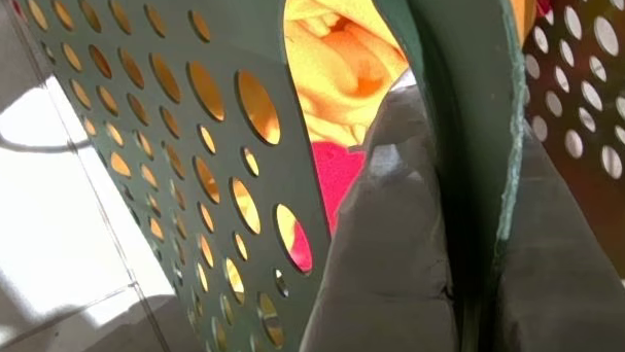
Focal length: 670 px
Operator: Please tell me the depth of the surface at (x=67, y=132) as seen from the camera. (in m) Number only.
Robot: 0.471
Operator: Can you tell if the surface at (x=0, y=111) is more than 0.2 metres away from the camera?
Robot: Yes
Operator: Say the depth of the surface at (x=148, y=297). (in m) Number only.
Robot: 0.511
Operator: What's the 3D distance the surface at (x=147, y=314) to the surface at (x=9, y=290), in m? Number only.
Robot: 0.094
Operator: What depth would a depth sensor at the camera report for the surface at (x=147, y=314), in m? Number only.
Robot: 0.513
Operator: Give me the range from the camera to the surface at (x=55, y=241). (in m) Number only.
Robot: 0.478
Operator: Does the surface at (x=9, y=290) sit beyond the 0.6 metres mark from the camera?
Robot: No
